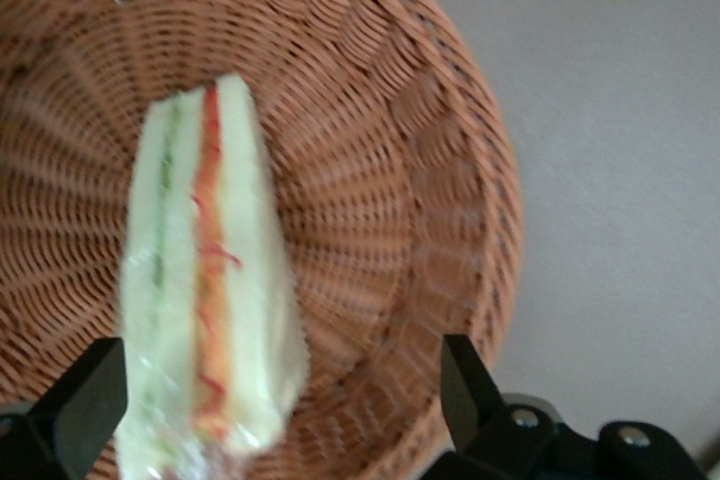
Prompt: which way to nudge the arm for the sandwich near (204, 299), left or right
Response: left

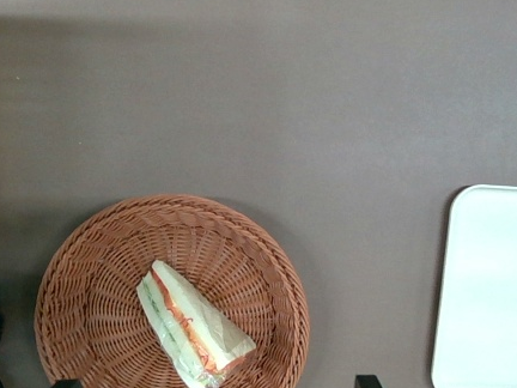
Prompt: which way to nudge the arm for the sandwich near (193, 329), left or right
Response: left

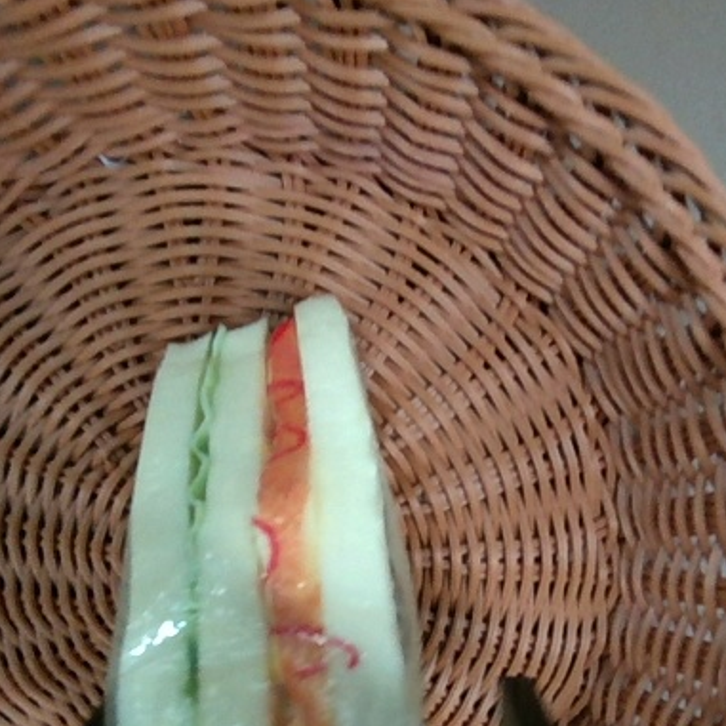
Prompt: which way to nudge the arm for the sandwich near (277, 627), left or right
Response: left

